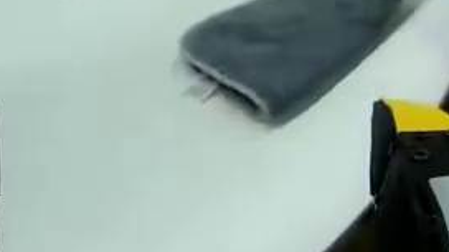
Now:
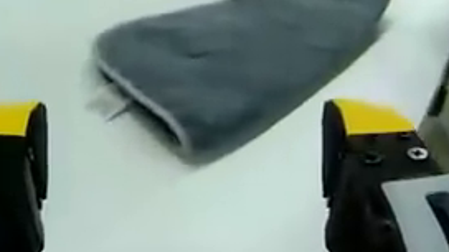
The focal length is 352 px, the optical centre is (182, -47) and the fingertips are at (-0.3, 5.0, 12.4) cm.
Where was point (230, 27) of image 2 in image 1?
[291, 12]
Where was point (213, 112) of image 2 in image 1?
[283, 83]
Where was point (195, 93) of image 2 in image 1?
[268, 69]
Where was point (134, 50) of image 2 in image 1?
[215, 43]
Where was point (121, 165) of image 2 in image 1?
[218, 135]
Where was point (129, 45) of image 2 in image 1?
[211, 40]
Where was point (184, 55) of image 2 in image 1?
[256, 41]
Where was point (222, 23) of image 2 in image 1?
[284, 10]
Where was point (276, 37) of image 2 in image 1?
[330, 14]
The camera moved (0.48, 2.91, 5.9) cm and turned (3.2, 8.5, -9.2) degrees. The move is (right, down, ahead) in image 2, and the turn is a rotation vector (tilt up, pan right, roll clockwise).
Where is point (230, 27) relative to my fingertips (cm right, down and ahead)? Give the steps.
In image 1: (291, 12)
Lens distortion: too large to triangulate
Depth ~ 33.0 cm
Right of the camera ~ 4.5 cm
Down from the camera ~ 7.1 cm
Offset = (right, down, depth) - fingertips = (4.5, 7.1, 33.0) - (-0.3, 5.0, 12.4) = (4.8, 2.1, 20.6) cm
Between the fingers? no
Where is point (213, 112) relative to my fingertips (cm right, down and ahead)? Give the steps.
In image 1: (283, 83)
Lens distortion: too large to triangulate
Depth ~ 21.3 cm
Right of the camera ~ 2.0 cm
Down from the camera ~ 10.4 cm
Offset = (right, down, depth) - fingertips = (2.0, 10.4, 21.3) - (-0.3, 5.0, 12.4) = (2.3, 5.4, 8.9) cm
Between the fingers? no
